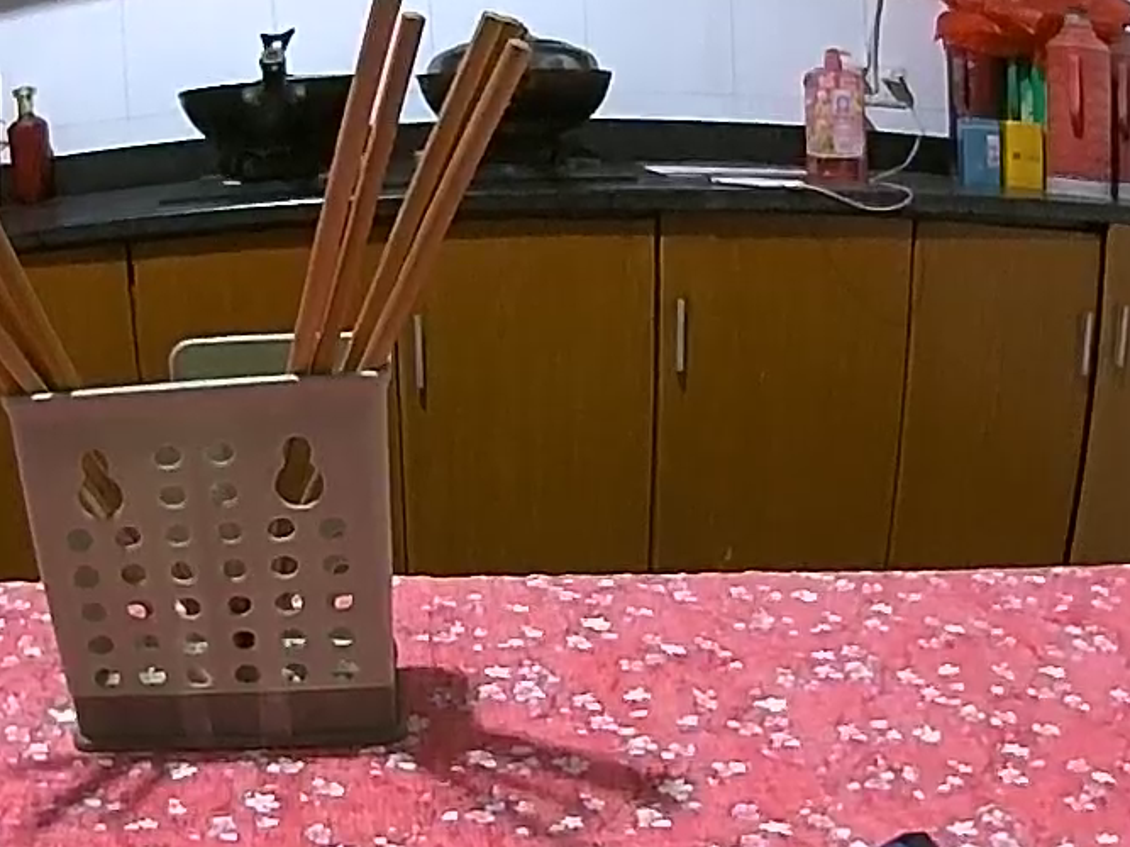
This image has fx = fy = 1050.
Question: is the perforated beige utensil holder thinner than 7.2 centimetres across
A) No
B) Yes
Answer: A) No

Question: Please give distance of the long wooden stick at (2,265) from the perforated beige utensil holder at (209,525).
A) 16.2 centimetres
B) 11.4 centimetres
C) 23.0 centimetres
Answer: B) 11.4 centimetres

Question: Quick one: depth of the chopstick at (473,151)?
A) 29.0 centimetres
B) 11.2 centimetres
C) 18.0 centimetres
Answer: A) 29.0 centimetres

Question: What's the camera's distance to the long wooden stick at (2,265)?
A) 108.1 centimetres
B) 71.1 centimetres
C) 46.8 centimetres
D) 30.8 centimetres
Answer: D) 30.8 centimetres

